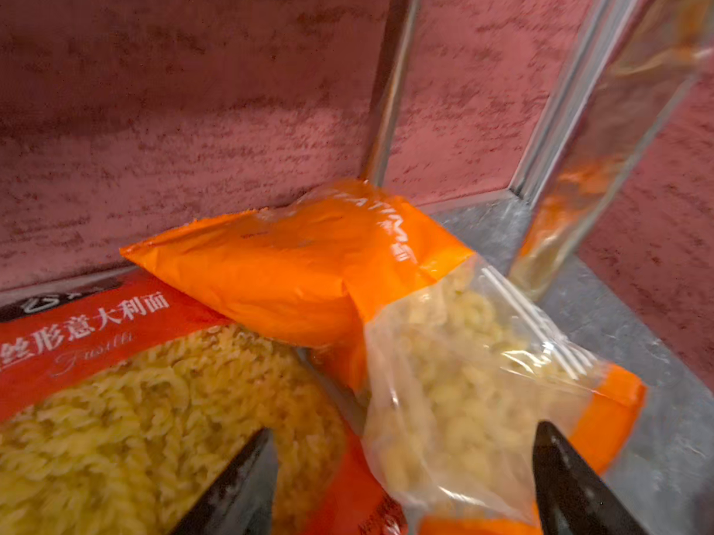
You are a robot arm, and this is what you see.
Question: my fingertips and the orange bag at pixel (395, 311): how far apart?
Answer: It's 12 centimeters.

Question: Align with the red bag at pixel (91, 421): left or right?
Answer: Confirmed: left.

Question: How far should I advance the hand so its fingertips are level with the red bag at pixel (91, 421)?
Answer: About 5 centimeters along the axis.

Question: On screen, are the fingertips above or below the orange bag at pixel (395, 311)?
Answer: In the picture, the fingertips are below the orange bag at pixel (395, 311).

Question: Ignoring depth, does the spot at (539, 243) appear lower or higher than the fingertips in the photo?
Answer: In the photo, the spot at (539, 243) appears higher than the fingertips.

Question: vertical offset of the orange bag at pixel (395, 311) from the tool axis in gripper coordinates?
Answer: The gripper should go 5 centimeters down.

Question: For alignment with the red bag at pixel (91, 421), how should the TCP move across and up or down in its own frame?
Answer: It's 13 centimeters left and 5 centimeters down in the gripper's frame.

